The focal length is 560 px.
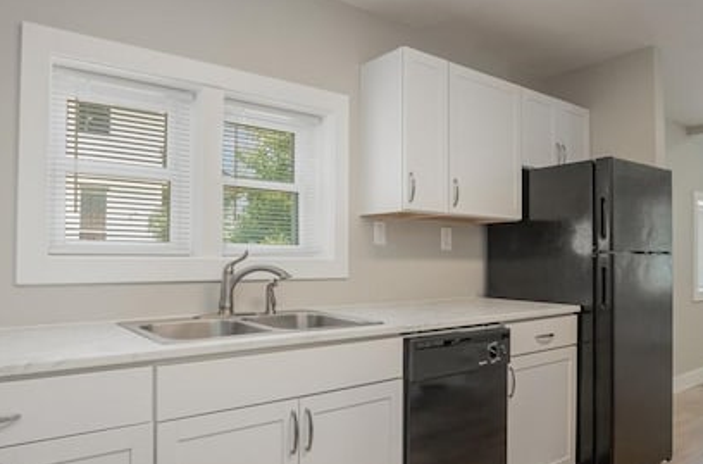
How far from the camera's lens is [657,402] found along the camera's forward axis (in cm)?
306

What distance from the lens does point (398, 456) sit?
2081 millimetres

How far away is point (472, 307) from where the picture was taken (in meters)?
2.84

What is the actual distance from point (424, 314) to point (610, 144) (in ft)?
6.63

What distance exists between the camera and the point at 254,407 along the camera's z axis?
171cm

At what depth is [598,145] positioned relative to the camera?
3.73m

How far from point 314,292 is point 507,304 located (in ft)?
3.67

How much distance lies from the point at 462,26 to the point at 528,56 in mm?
673

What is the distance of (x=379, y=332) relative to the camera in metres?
2.04

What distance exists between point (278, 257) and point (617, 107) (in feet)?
8.21

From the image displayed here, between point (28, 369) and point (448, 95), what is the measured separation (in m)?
2.22

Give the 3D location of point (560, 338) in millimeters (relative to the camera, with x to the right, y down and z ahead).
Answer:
(1053, 540, 2808)

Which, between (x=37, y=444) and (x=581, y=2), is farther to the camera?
(x=581, y=2)

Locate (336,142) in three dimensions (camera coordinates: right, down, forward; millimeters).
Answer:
(-75, -443, 2770)

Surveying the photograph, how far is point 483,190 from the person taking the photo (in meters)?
2.99

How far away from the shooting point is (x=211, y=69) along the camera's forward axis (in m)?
2.34

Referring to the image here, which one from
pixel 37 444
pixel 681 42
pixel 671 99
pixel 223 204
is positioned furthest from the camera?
pixel 671 99

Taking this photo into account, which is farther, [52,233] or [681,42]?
[681,42]

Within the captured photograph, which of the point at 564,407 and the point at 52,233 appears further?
the point at 564,407

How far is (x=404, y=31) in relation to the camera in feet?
10.3

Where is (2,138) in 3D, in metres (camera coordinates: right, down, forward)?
(-1.18, -0.31, 1.87)

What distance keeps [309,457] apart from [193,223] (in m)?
1.07

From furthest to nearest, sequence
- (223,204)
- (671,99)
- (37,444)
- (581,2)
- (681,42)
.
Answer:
(671,99) > (681,42) > (581,2) > (223,204) > (37,444)
